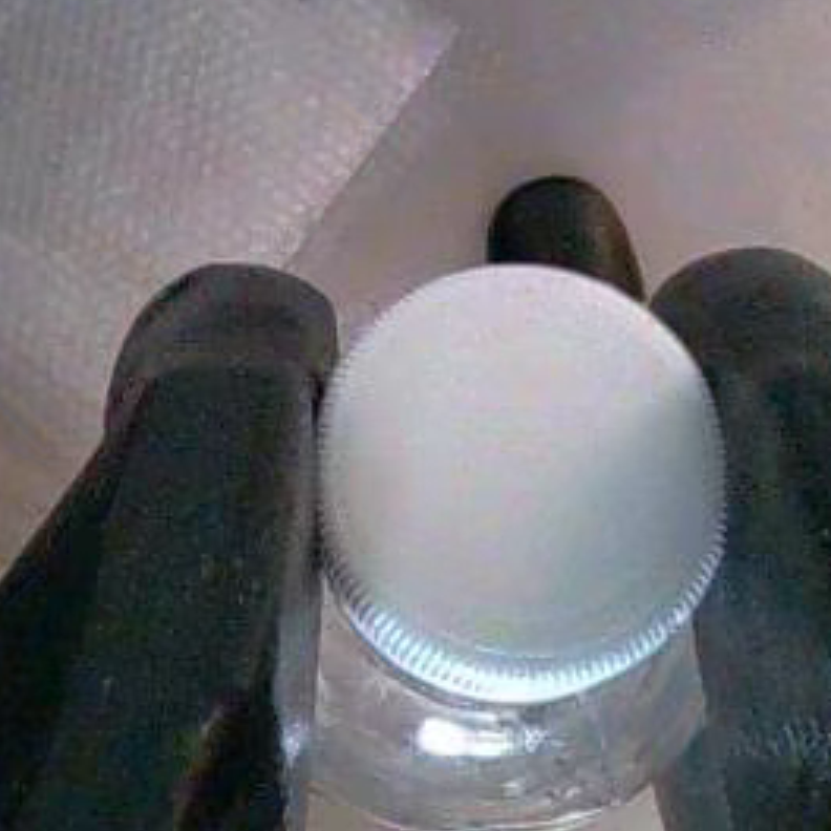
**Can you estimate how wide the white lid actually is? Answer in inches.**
1.0 inches

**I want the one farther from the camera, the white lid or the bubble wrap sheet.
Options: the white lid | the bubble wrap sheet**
the bubble wrap sheet

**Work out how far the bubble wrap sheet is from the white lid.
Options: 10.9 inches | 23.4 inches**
23.4 inches

